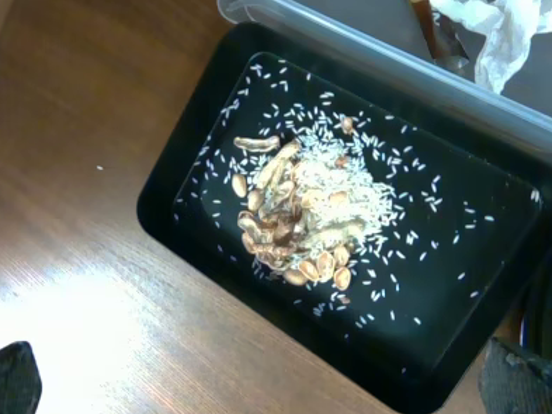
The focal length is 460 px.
point (278, 180) depth (from camera) ... 372 millimetres
point (13, 216)/point (249, 338) farther from lens ... point (13, 216)
point (49, 256) depth ... 454 millimetres
point (305, 27) depth (from camera) ... 306 millimetres
viewer distance to point (25, 326) ... 462 millimetres
sensor-to-point (469, 87) distance ... 240 millimetres
